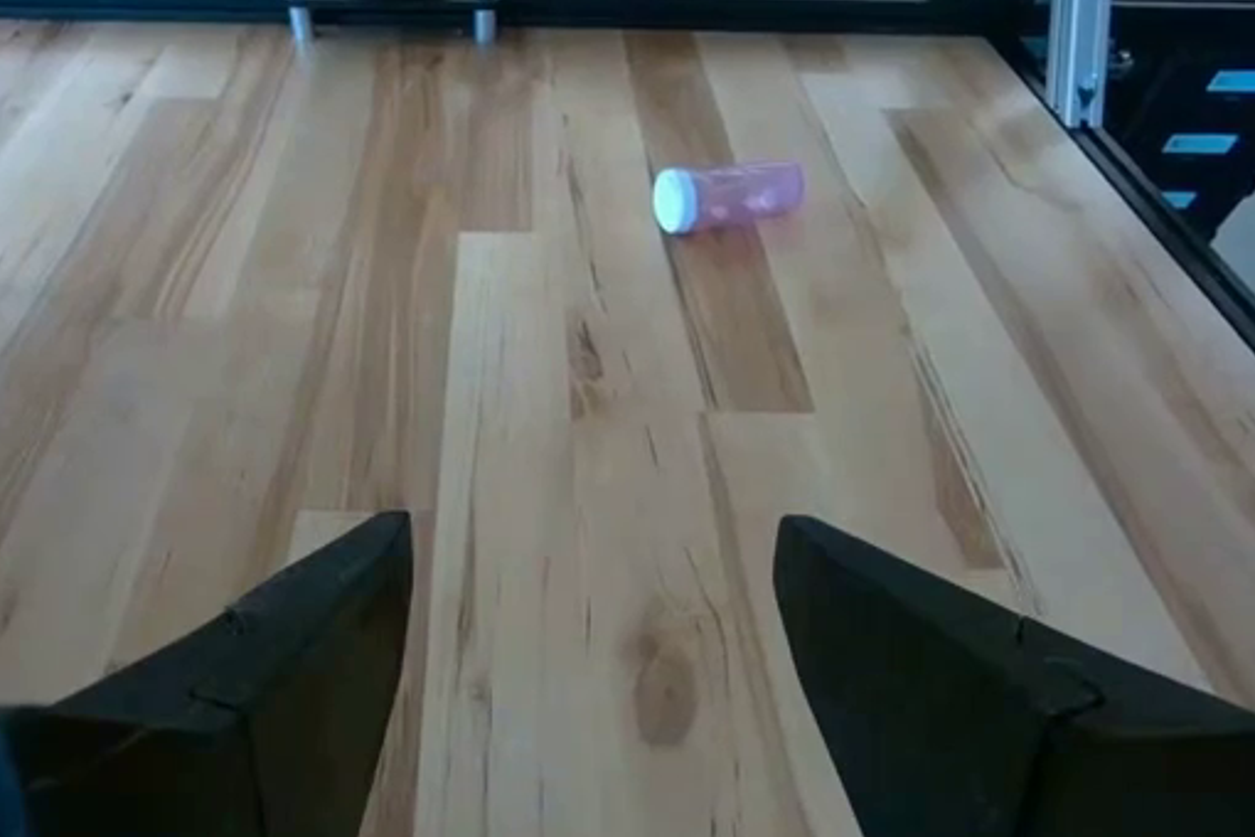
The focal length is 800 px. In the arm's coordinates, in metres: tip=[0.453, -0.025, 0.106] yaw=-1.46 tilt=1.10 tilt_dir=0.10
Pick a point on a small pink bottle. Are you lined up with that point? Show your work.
Small pink bottle: pixel (705, 198)
Going straight down, the gripper lands at: (573, 816)
Error right in the picture ~ 0.062 m
Error up in the picture ~ 0.236 m
Picture right, in the arm's axes = (cos(yaw), sin(yaw)) = (cos(-1.46), sin(-1.46)) = (0.111, -0.994)
Picture up, in the arm's axes = (-sin(yaw), cos(yaw)) = (0.994, 0.111)
Move = error right * picture right + error up * picture up = 0.062 * (0.111, -0.994) + 0.236 * (0.994, 0.111) = (0.241, -0.035) m
Target = tip + move = (0.453, -0.025) + (0.241, -0.035) = (0.694, -0.060) m
Distance to move = sqrt(0.241**2 + (-0.035)**2) = 0.244 m
Lined up (within 0.02 m)? 0.244 >= 0.02, so no
